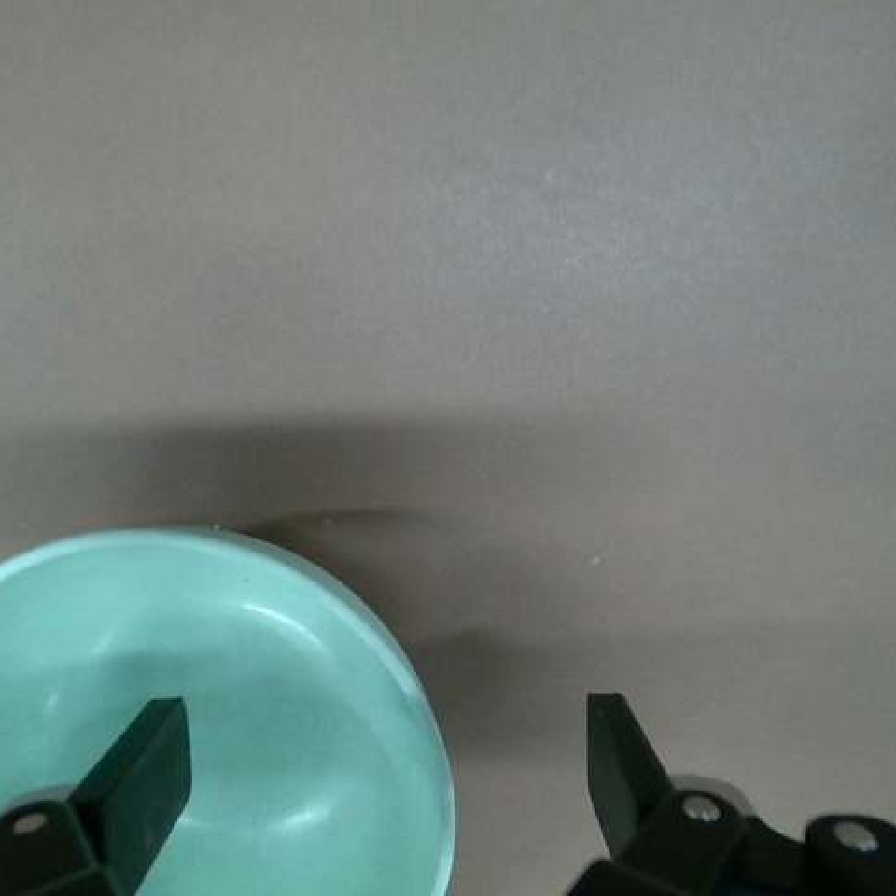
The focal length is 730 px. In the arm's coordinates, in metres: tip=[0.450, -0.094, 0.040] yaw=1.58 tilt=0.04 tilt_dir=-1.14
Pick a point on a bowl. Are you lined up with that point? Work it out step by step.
Bowl: at (243, 689)
Spot straight below the gripper: (396, 667)
Gap right in the picture ~ -0.045 m
Gap up in the picture ~ -0.013 m
Picture right, in the arm's axes = (cos(yaw), sin(yaw)) = (cos(1.58), sin(1.58)) = (-0.009, 1.000)
Picture up, in the arm's axes = (-sin(yaw), cos(yaw)) = (-1.000, -0.009)
Move = gap right * picture right + gap up * picture up = -0.045 * (-0.009, 1.000) + (-0.013) * (-1.000, -0.009) = (0.013, -0.045) m
New position = tip + move = (0.450, -0.094) + (0.013, -0.045) = (0.463, -0.139) m
Length of the move = sqrt(0.013**2 + (-0.045)**2) = 0.047 m
Lined up (within 0.02 m)? 0.047 >= 0.02, so no
